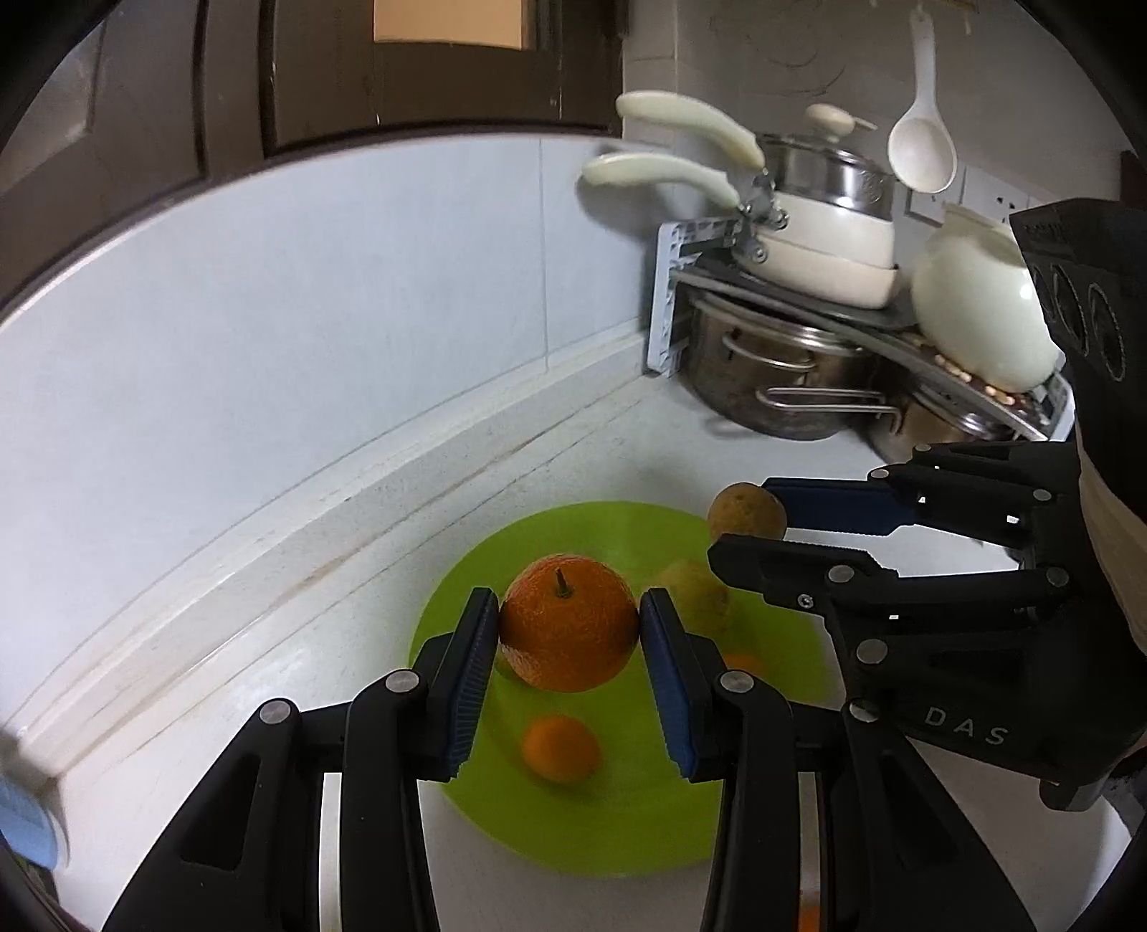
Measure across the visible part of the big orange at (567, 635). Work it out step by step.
Real span: about 3.7 cm
Edge pixels: (564, 691), (573, 555)
Apparent span = sqrt((573 - 564)^2 + (691 - 555)^2) = 136 px
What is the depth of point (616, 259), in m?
0.362
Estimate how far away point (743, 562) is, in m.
0.124
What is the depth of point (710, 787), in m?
0.161
